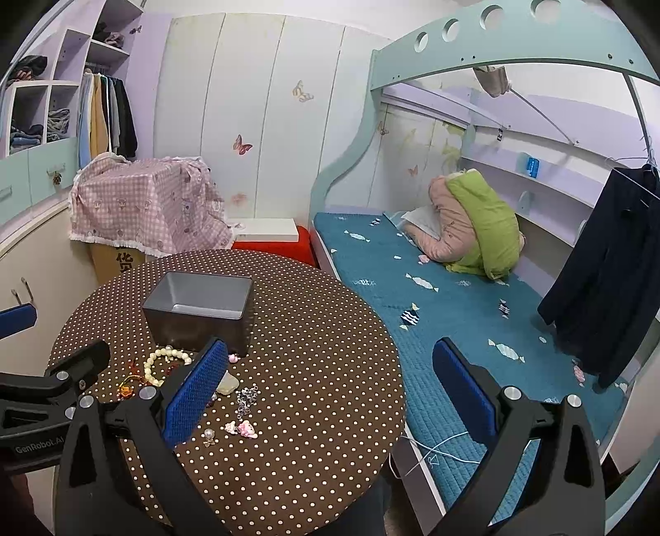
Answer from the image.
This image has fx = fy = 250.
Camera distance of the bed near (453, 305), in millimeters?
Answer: about 974 millimeters
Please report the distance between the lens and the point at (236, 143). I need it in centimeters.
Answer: about 138.4 centimeters
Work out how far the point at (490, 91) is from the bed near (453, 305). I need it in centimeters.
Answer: about 87.7 centimeters
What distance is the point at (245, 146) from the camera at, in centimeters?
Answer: about 141.2 centimeters
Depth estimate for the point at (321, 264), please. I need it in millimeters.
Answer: about 1420 millimeters
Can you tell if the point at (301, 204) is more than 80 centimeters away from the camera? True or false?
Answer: true
